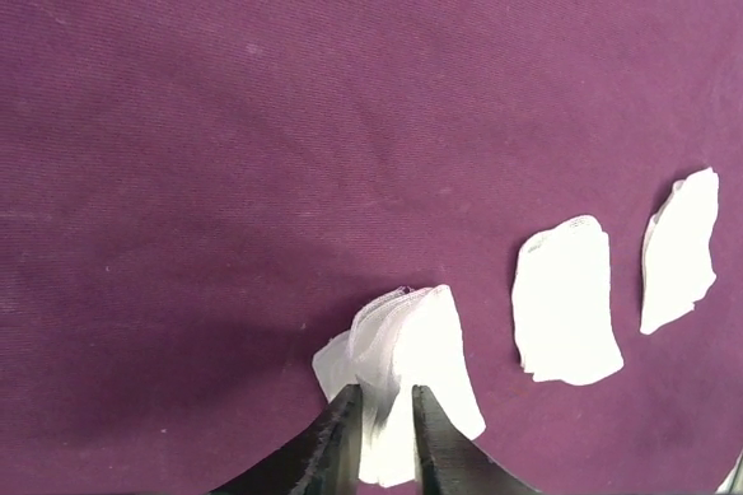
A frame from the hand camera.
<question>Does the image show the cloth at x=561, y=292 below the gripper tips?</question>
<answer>no</answer>
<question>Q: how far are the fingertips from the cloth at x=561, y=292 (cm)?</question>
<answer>9.6 centimetres</answer>
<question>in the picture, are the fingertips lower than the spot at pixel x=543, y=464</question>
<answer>no</answer>
